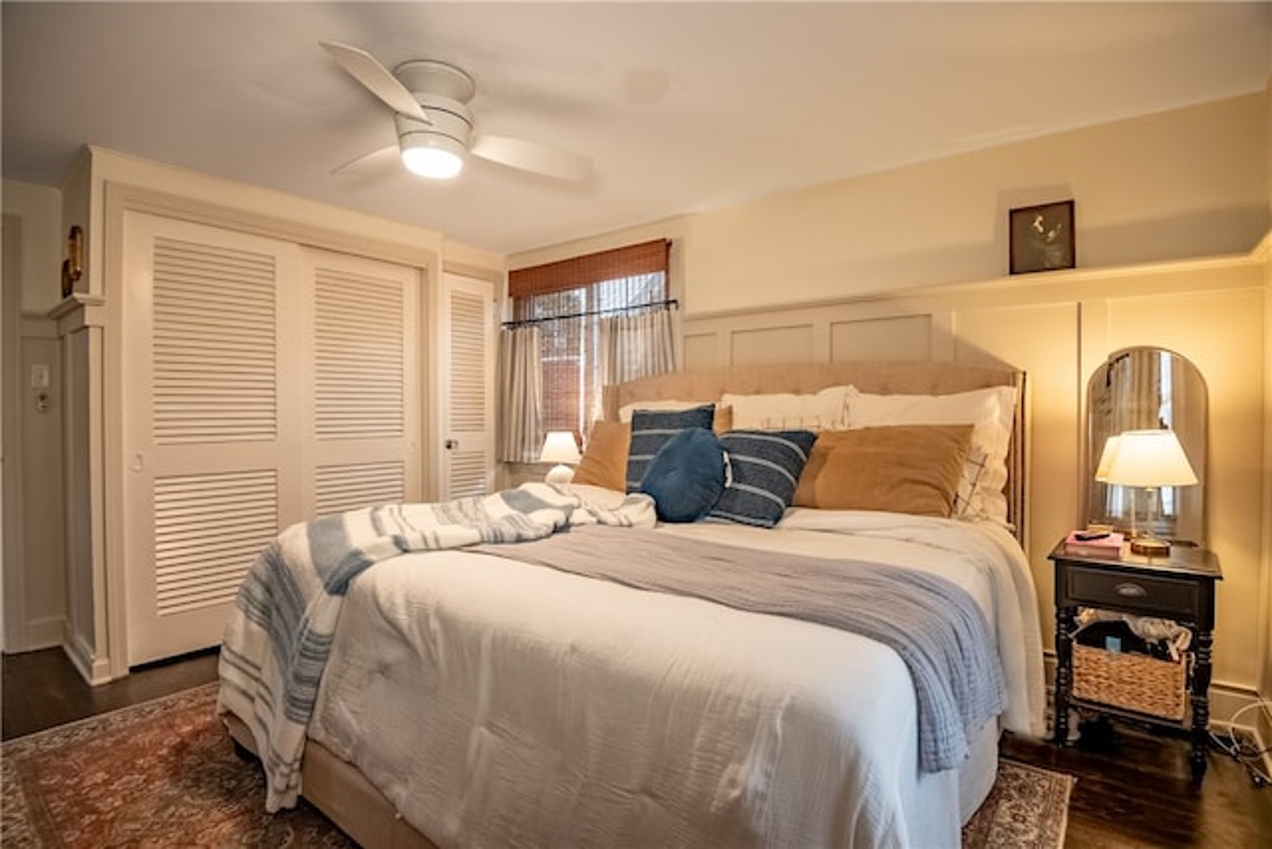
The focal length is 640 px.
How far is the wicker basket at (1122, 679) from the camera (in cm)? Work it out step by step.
Edge pixels: (1072, 672), (1187, 694)
Actual span ≈ 39.0 cm
Span in the image = √((1187 - 1072)² + (694 - 672)²) = 117 px
Distance = focal length × actual span / span in the image = 640 × 39.0 / 117 = 213.3 cm
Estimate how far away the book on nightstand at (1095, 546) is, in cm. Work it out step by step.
Edge pixels: (1063, 542), (1126, 544)
Actual span ≈ 22.4 cm
Span in the image = √((1126 - 1063)² + (544 - 542)²) = 63 px
Distance = focal length × actual span / span in the image = 640 × 22.4 / 63 = 227.6 cm
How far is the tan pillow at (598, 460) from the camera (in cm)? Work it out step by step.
Edge pixels: (609, 420), (609, 490)
Actual span ≈ 35.2 cm
Span in the image = 490 - 420 = 70 px
Distance = focal length × actual span / span in the image = 640 × 35.2 / 70 = 321.8 cm
